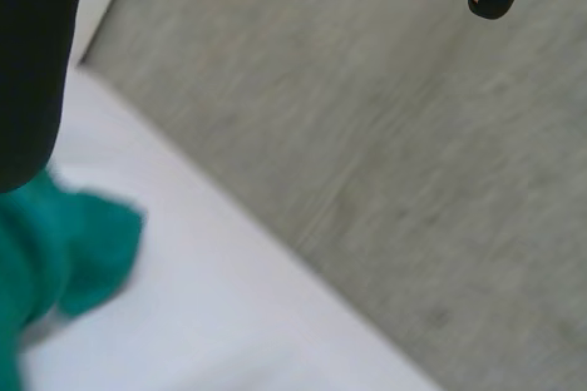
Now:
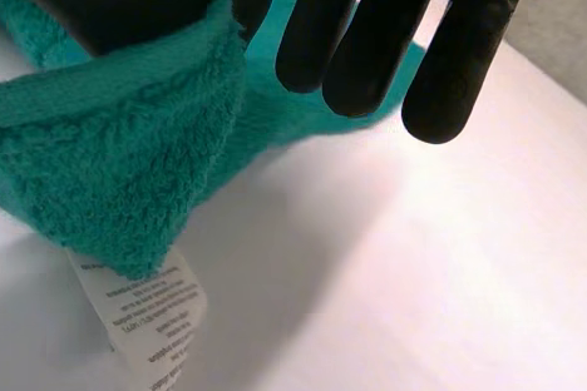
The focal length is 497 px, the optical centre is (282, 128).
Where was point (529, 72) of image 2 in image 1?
out of view
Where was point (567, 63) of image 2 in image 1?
out of view
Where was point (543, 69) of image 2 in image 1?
out of view
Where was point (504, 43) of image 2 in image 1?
[415, 372]
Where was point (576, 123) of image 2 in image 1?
out of view
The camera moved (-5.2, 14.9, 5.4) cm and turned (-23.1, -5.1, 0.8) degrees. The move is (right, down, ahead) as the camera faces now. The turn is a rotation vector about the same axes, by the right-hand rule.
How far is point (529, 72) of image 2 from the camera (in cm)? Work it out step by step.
Match in image 1: out of view, so can't triangulate
Estimated depth ~ 58.1 cm
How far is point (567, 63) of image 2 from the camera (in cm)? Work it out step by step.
Match in image 1: out of view, so can't triangulate
Estimated depth ~ 59.9 cm
